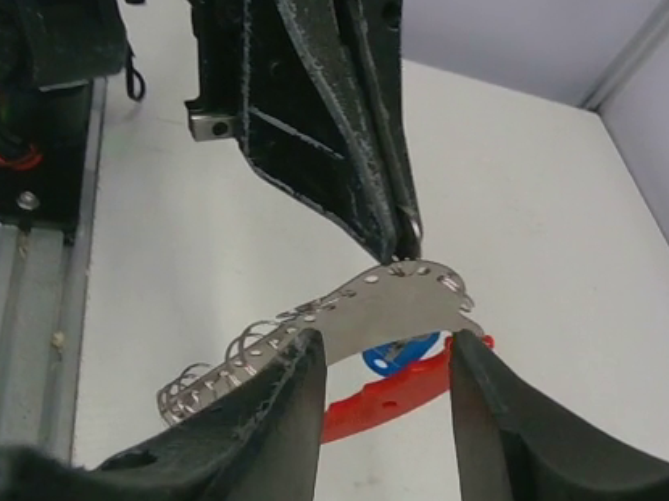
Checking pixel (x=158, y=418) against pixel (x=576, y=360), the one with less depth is pixel (x=158, y=418).
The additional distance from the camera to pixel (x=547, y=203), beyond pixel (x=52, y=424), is 35 centimetres.
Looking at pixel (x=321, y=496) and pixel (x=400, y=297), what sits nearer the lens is pixel (x=400, y=297).
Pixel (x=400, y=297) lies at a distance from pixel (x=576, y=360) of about 48 centimetres.
